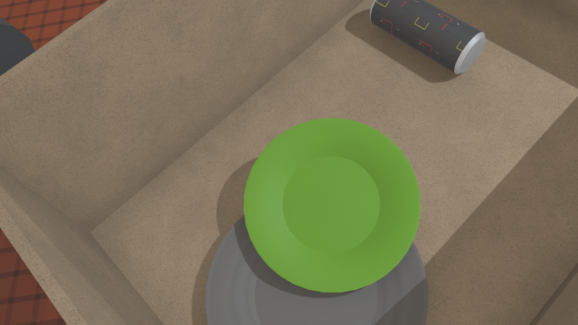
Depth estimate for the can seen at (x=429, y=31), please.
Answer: 556 mm.
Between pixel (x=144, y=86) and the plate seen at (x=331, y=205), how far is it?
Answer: 216 mm.
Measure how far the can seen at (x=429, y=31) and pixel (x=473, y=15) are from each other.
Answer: 105 mm.
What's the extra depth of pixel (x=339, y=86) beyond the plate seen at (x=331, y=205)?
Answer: 104 mm.
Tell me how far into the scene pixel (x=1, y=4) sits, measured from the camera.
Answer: 757 mm.
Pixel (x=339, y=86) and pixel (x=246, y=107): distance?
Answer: 116 mm.
